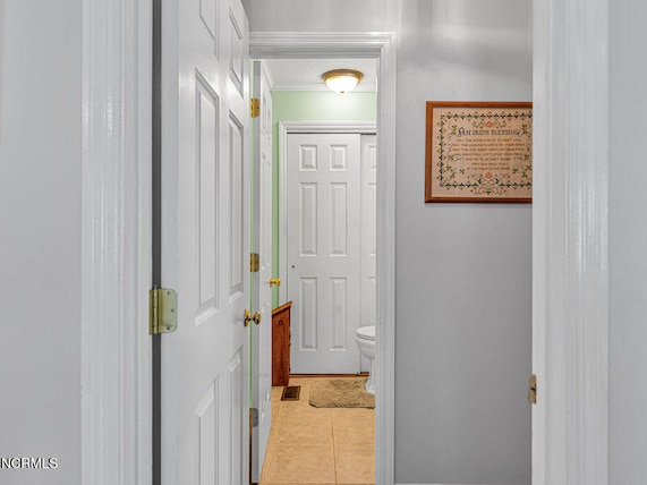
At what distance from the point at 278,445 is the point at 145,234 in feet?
7.35

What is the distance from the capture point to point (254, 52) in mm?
2152

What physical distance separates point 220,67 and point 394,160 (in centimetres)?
93

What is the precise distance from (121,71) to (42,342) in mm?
516

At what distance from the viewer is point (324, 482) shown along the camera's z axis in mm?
2454

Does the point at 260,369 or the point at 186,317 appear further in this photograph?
the point at 260,369

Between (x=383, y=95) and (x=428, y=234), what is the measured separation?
62 centimetres

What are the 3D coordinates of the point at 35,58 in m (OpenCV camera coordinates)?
(-0.53, -0.34, 0.91)

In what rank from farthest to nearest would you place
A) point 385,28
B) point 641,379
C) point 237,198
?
point 385,28, point 237,198, point 641,379

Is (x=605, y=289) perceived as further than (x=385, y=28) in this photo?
No

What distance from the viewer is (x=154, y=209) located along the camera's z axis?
1.05m

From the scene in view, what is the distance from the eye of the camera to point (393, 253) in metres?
2.13

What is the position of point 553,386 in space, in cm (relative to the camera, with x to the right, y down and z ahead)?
(42, 26, 92)

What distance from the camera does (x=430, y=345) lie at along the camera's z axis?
7.06 feet

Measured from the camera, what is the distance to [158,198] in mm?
1053

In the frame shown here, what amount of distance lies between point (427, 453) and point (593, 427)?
1405 mm

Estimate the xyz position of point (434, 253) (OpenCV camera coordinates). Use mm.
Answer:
(475, 46, 2144)

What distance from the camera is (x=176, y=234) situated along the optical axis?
3.35 ft

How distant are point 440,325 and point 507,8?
54.2 inches

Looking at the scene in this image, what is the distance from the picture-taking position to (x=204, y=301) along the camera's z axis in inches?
50.1

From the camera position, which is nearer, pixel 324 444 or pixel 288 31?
pixel 288 31

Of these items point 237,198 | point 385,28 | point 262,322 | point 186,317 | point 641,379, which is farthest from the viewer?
point 262,322

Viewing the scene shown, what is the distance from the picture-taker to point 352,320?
4.27 meters
